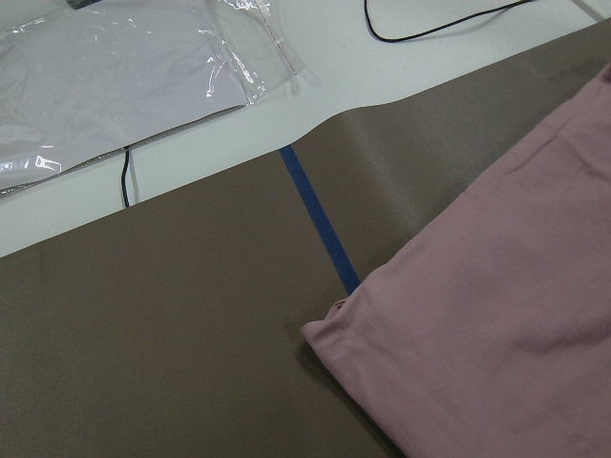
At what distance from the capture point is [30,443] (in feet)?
0.833

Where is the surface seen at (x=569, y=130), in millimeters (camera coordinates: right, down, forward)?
(185, -71, 311)

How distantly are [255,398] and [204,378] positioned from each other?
3.3 centimetres

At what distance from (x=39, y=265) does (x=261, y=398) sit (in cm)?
18.8

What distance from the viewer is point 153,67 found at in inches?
21.79

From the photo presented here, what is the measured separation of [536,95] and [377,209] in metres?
0.153

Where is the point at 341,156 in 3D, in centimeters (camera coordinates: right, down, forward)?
(2.6, -5.5, 32.5)

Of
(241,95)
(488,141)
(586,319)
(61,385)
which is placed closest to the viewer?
(586,319)

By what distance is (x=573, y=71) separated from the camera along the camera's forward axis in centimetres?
33.7

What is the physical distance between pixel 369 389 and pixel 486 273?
0.326 ft

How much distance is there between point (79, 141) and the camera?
50.8cm

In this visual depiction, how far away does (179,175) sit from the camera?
1.542 feet

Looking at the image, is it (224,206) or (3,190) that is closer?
(224,206)

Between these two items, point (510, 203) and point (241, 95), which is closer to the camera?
point (510, 203)

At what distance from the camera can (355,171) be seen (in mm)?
317

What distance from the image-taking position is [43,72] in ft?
1.871

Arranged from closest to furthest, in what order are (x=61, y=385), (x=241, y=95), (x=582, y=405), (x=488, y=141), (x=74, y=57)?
(x=582, y=405), (x=61, y=385), (x=488, y=141), (x=241, y=95), (x=74, y=57)

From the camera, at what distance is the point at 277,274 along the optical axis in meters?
0.286

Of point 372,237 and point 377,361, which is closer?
point 377,361

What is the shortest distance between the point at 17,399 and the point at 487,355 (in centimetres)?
27.8

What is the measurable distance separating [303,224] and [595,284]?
0.588 feet

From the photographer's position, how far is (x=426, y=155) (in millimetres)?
316

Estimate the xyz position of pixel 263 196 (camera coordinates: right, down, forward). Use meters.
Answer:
(-0.030, -0.025, 0.317)
